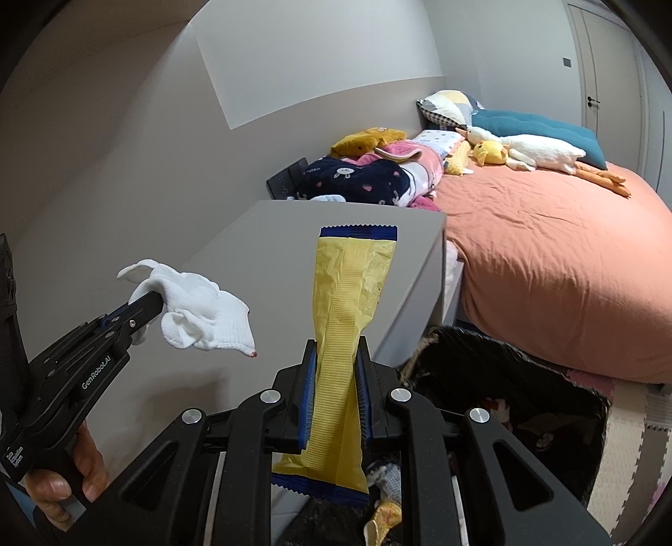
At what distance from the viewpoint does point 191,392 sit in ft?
0.90

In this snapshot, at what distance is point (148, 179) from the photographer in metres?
0.41

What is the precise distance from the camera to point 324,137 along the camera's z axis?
2.664ft

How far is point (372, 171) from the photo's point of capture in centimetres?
61.4

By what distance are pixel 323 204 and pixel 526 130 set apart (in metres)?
1.60

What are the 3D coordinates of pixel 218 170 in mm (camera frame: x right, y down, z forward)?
(-295, -278, 548)

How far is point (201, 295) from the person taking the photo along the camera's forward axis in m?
0.19

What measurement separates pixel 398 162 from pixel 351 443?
0.89 meters

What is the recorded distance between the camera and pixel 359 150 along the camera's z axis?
2.509ft

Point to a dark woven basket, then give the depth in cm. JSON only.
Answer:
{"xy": [525, 378], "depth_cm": 26.1}

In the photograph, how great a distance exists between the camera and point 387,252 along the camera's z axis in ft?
0.46

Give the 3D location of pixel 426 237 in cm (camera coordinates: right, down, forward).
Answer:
(13.6, -6.8, 37.4)

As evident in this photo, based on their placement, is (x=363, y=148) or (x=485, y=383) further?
(x=363, y=148)

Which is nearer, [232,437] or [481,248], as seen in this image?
[232,437]

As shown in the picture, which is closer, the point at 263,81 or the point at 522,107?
the point at 263,81

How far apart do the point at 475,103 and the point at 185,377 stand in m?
2.35

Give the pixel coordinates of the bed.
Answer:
(567, 252)

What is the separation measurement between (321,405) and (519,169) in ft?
4.96

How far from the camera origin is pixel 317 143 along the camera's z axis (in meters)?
0.79
